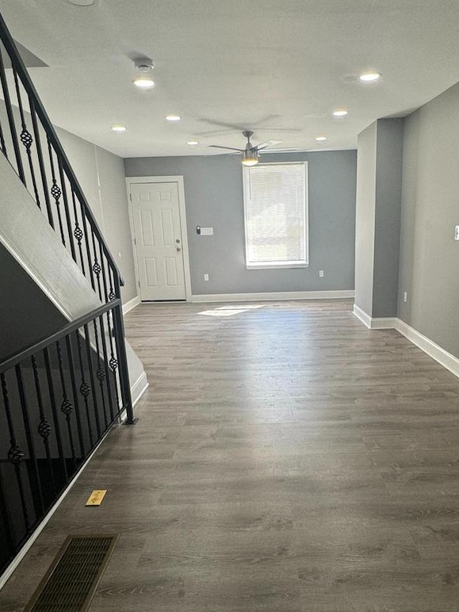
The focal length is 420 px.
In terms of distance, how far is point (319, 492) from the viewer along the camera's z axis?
2.19m

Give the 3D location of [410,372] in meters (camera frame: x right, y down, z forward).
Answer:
(1.75, 0.66, 3.90)

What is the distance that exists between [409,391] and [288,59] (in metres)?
2.77

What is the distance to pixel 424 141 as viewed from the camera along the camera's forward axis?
14.6 feet

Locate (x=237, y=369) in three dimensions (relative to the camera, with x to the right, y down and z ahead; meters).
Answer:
(0.10, 0.66, 4.25)

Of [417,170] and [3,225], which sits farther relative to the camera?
[417,170]

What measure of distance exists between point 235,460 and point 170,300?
568cm

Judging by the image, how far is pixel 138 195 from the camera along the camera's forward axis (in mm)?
7721

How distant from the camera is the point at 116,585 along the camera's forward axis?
67.3 inches

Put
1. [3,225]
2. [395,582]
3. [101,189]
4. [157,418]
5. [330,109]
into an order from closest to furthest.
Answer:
[395,582]
[3,225]
[157,418]
[330,109]
[101,189]

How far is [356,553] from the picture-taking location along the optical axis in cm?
176

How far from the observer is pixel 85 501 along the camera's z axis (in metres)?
2.30

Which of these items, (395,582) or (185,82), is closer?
(395,582)

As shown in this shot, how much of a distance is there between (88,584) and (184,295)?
21.0ft

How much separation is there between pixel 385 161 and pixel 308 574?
15.7 feet

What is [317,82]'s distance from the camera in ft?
11.9

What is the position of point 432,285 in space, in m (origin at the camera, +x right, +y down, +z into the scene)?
(2.18, -0.20, 4.35)

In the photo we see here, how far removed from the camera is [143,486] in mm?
2388

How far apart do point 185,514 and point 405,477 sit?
1.23 metres

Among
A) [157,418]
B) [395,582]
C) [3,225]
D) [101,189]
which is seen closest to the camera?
[395,582]

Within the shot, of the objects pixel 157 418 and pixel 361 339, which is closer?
pixel 157 418

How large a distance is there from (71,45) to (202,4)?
3.40 feet

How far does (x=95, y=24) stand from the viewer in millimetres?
2600
